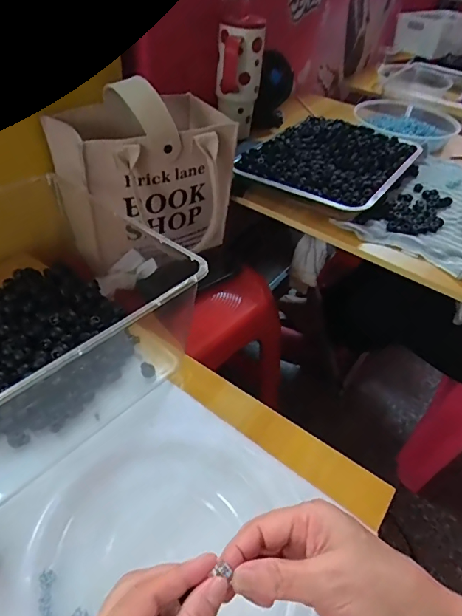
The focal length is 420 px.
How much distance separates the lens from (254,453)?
1.461 feet

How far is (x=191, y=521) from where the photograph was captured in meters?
0.397

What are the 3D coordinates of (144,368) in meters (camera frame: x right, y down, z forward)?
(-0.104, 0.072, 0.508)

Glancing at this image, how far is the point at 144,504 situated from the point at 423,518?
757 mm

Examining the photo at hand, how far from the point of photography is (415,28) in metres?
1.303

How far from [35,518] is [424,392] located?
3.361 ft

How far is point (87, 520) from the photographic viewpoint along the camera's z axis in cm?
38.5

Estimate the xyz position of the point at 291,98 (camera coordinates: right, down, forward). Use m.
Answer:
(0.152, -0.530, 1.069)

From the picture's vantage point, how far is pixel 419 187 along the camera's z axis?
804 millimetres

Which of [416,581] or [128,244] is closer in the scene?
[416,581]

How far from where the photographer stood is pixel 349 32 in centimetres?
125.6

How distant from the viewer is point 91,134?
649 millimetres

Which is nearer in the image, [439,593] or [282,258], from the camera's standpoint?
[439,593]

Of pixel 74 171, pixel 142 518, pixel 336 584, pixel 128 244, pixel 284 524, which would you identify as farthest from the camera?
pixel 128 244

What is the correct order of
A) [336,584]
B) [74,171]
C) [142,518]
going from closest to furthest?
[336,584] → [142,518] → [74,171]

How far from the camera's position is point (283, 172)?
72.4 cm

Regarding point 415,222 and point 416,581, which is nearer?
point 416,581

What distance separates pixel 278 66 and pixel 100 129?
448 millimetres

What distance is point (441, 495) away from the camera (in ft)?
3.358

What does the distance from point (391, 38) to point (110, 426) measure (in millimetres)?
1538

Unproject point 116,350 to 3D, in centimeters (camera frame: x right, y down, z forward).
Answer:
(-14.2, 5.3, 52.7)

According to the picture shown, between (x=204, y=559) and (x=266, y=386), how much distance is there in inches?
21.12

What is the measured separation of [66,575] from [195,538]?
11.2cm
